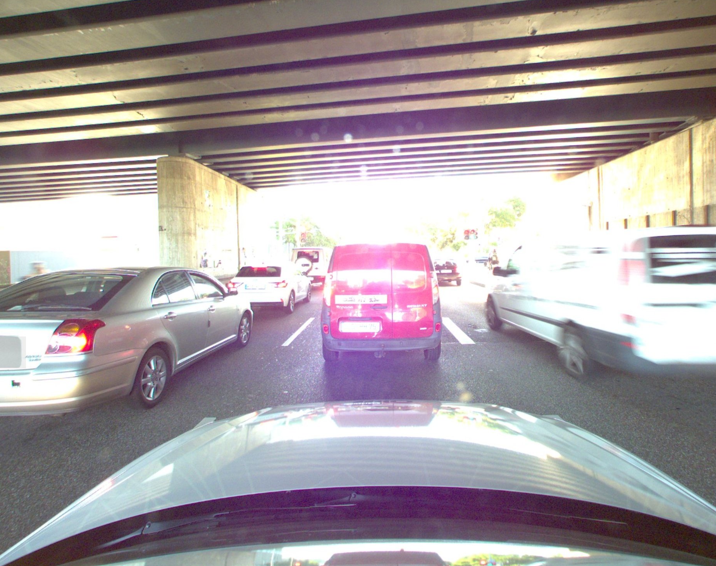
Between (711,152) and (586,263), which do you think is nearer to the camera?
(586,263)

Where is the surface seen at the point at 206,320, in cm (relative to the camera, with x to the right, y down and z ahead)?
(-201, 48, 518)

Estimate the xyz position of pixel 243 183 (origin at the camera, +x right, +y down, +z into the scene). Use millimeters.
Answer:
(-5815, -5011, 19207)

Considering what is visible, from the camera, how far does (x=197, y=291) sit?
17.0 feet

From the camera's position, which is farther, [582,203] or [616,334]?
[582,203]

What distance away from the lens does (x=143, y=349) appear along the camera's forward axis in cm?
392

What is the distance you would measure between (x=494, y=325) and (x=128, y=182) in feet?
59.8

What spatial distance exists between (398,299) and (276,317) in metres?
5.42

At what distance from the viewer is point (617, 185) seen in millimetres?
12782

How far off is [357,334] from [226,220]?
1216 centimetres

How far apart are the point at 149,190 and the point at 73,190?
147 inches

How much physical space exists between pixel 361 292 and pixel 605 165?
13105 mm

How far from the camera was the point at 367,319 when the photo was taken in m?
5.26

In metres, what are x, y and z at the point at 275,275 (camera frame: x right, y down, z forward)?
(-2.19, -0.22, 10.17)

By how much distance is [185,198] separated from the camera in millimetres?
12736

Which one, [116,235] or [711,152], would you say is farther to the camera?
[116,235]

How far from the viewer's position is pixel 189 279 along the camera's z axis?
5.31 meters

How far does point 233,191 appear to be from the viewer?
16.4 m

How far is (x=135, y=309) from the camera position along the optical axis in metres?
3.90

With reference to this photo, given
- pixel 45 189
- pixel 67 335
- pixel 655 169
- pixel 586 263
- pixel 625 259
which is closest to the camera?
pixel 67 335

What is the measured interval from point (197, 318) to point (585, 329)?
484cm

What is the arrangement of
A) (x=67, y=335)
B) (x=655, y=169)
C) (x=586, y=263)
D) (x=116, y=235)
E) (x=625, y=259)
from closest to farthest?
(x=67, y=335)
(x=625, y=259)
(x=586, y=263)
(x=655, y=169)
(x=116, y=235)

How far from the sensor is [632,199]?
39.3 feet
